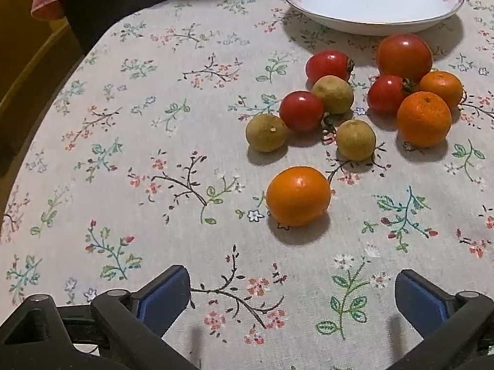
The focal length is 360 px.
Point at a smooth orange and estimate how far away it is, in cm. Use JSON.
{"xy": [299, 192], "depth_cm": 18.4}
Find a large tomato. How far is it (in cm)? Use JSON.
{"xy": [401, 54], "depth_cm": 23.8}
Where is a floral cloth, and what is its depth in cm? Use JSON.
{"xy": [141, 174], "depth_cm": 23.6}
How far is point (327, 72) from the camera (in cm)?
25.2
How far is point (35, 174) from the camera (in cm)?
25.1
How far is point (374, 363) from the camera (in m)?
0.15
